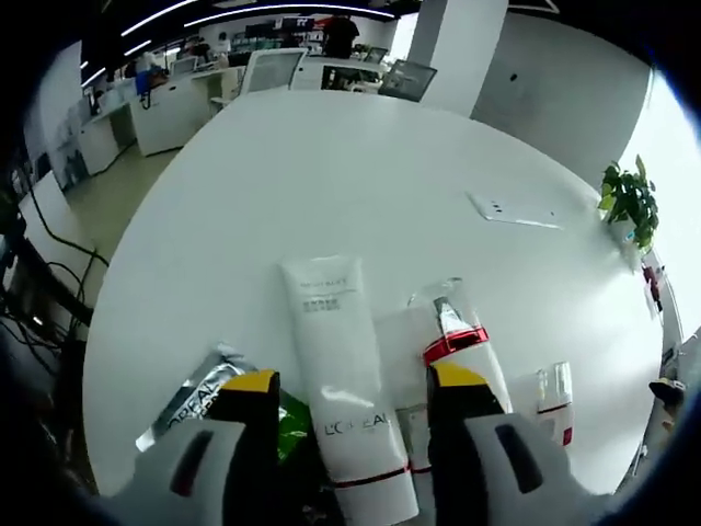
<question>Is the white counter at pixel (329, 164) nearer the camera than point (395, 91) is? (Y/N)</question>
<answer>Y.</answer>
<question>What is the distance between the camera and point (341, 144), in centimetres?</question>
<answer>32.2</answer>
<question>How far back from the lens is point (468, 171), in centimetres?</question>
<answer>34.1</answer>
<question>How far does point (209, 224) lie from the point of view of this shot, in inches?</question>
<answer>7.6</answer>
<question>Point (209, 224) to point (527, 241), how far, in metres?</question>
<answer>0.387</answer>
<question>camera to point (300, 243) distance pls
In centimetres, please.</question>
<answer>19.5</answer>
